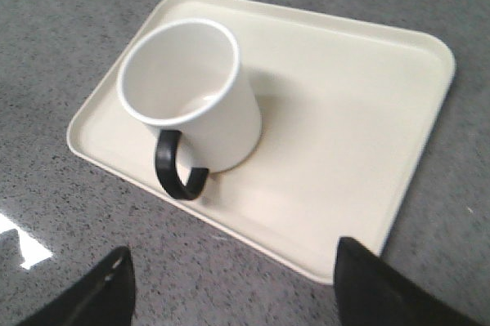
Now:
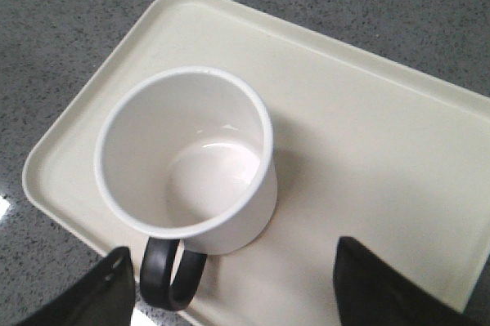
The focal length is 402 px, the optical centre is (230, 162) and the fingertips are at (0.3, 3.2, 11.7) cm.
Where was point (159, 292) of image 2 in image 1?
[170, 174]
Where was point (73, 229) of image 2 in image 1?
[108, 168]
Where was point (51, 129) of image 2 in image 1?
[87, 102]
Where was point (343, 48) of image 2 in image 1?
[304, 14]
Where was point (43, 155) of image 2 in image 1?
[82, 122]
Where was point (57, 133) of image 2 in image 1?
[92, 105]
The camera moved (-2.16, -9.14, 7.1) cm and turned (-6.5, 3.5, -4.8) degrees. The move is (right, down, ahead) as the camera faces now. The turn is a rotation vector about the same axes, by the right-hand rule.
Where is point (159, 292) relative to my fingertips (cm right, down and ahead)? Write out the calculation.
Match in image 1: (170, 174)
Lens distortion: small
Without the rotation = (170, 174) rotated by (6.5, -3.5, 4.8) degrees = (145, 122)
Shift in y = 122 - 292 = -170 px
Pixels from centre = 122 - 162 = -40 px
Depth = (focal length × move down - pixels from centre × move ahead) / shift = (402 × (-9.14) - (-40) × 7.1) / (-170) = (-3674.28 - (-284)) / (-170) = -3390.28 / (-170) = 19.9 cm
Right of the camera = (x - centre x) × depth / focal length = (159 - 230) × 19.9 / 402 = -3.5 cm
Down from the camera = (y - centre y) × depth / focal length = (292 - 162) × 19.9 / 402 = 6.4 cm
Offset = (right, down, depth) - fingertips = (-3.5, 6.4, 19.9) - (0.3, 3.2, 11.7) = (-3.8, 3.2, 8.2) cm
Is that point where the fingertips would close? no
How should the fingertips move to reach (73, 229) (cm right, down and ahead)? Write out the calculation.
Match in image 1: (108, 168)
Lens distortion: small
Without the rotation = (108, 168) rotated by (6.5, -3.5, 4.8) degrees = (82, 110)
Shift in y = 110 - 229 = -119 px
Pixels from centre = 110 - 162 = -52 px
Depth = (focal length × move down - pixels from centre × move ahead) / shift = (402 × (-9.14) - (-52) × 7.1) / (-119) = (-3674.28 - (-369.2)) / (-119) = -3305.08 / (-119) = 27.8 cm
Right of the camera = (x - centre x) × depth / focal length = (73 - 230) × 27.8 / 402 = -10.9 cm
Down from the camera = (y - centre y) × depth / focal length = (229 - 162) × 27.8 / 402 = 4.6 cm
Offset = (right, down, depth) - fingertips = (-10.9, 4.6, 27.8) - (0.3, 3.2, 11.7) = (-11.2, 1.4, 16.1) cm
Is that point where the fingertips would close? no
